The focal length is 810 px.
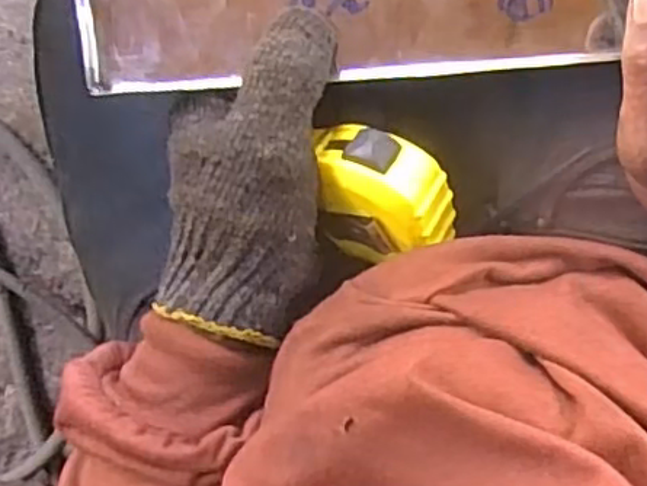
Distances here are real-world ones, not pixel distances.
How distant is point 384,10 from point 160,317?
0.499 ft

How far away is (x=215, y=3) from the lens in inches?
13.51

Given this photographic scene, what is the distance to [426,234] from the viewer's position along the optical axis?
329mm

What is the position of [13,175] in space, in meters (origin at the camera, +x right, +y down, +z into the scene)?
(-0.230, -0.054, 0.674)

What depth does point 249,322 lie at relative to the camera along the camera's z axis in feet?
1.086

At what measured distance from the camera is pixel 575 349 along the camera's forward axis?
288 mm

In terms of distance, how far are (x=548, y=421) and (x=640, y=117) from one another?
0.371ft

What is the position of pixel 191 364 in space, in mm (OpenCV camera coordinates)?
(-49, 46, 331)

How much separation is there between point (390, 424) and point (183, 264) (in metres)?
0.108

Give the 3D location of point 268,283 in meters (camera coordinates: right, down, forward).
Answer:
(-0.020, 0.015, 0.331)

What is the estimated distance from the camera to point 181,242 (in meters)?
0.339

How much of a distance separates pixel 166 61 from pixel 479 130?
0.439 feet

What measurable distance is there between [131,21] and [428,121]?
0.425 ft

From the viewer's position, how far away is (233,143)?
1.031 feet

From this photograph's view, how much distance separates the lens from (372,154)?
319mm

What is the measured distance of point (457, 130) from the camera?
1.168 feet

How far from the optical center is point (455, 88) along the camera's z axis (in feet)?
1.134
